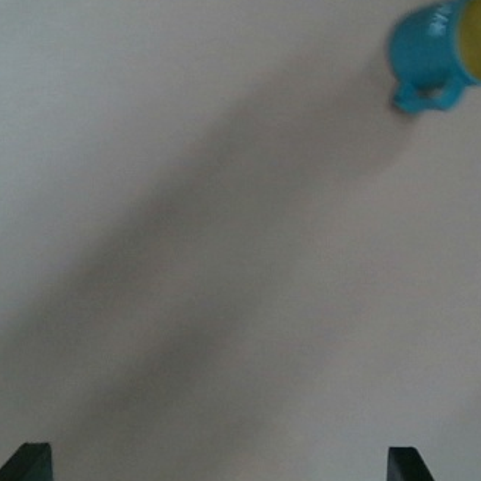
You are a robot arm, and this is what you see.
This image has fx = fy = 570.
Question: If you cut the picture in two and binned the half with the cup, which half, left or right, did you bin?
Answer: right

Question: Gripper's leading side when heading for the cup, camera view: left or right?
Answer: right

